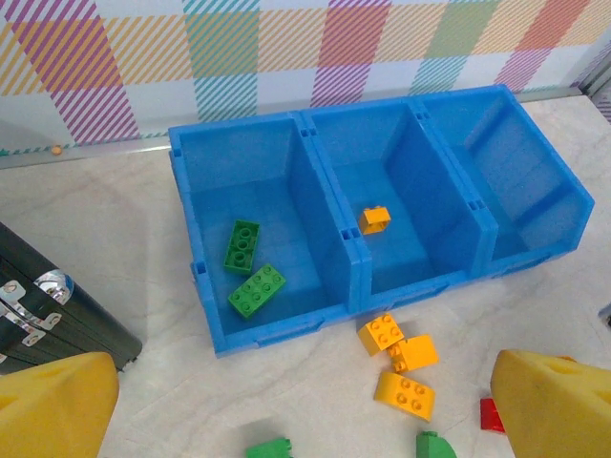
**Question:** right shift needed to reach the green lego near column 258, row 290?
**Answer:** No.

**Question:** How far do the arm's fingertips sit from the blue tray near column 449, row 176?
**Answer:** 39.1 centimeters.

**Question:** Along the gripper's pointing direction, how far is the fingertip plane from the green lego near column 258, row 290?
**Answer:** 28.5 centimeters.

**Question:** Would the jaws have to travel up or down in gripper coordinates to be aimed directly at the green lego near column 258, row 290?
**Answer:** Down.

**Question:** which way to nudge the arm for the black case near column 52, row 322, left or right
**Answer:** Left.

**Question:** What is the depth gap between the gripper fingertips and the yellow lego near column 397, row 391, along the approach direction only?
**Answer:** 21.3 centimeters.

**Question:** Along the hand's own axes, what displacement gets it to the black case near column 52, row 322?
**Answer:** 14.9 centimeters to the left / 7.4 centimeters down / 10.7 centimeters forward.

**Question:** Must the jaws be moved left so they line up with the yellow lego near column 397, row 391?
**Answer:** No.

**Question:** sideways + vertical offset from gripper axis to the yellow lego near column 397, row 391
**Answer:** 10.3 centimeters to the right / 25.6 centimeters down.

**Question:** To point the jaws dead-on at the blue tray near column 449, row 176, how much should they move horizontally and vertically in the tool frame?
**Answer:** 17.2 centimeters to the right / 6.1 centimeters down.

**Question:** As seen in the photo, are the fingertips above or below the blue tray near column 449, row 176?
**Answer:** Below.

